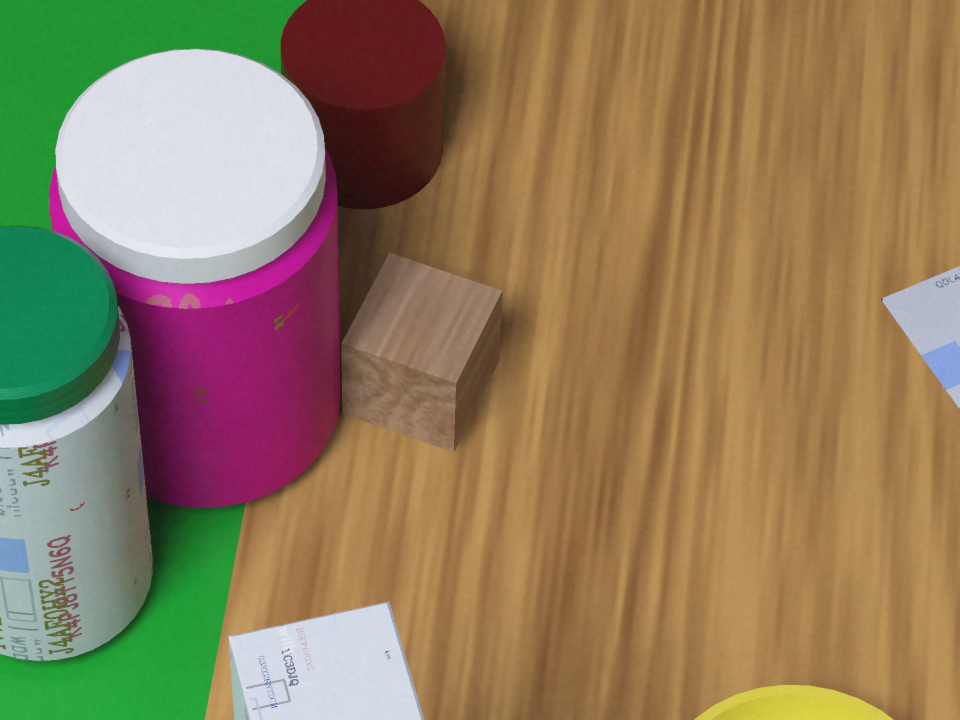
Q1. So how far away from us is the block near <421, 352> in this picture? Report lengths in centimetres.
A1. 99.6

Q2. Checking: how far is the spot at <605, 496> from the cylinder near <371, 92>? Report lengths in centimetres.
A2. 14.1

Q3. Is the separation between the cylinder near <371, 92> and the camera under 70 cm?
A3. no

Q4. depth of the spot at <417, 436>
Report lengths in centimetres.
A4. 102.0

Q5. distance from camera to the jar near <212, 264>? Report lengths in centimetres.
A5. 91.0

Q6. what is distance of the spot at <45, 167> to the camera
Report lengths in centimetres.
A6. 107.8

